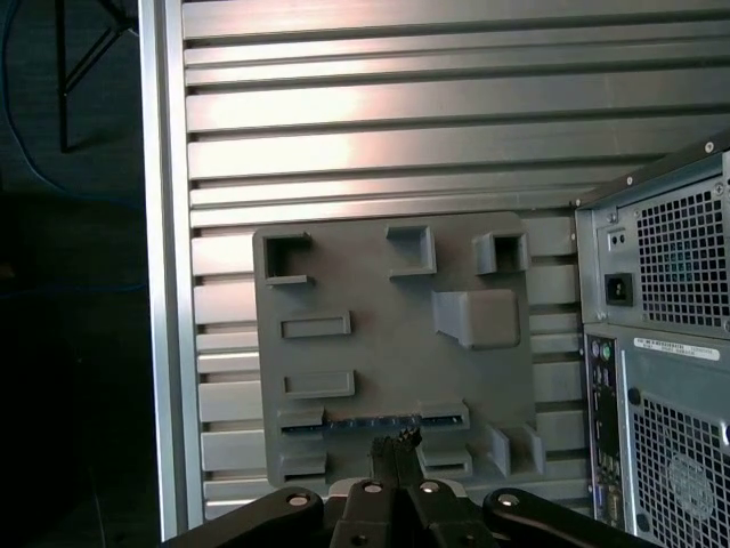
Prompt: Going by depth from the camera, is the surface at (94, 296) the nearer one relative to the tray at pixel (376, 343)? Answer yes or no.
Response: No.

Prompt: the camera and the ram at pixel (372, 422) more than 0.5 m apart? Answer yes or no.
Response: No.

Prompt: How far from the tray at pixel (376, 343) is the ram at pixel (372, 422)?
Response: Around 0.062 m.

Prompt: What is the distance between the camera and the surface at (560, 61)?
Response: Around 0.374 m.

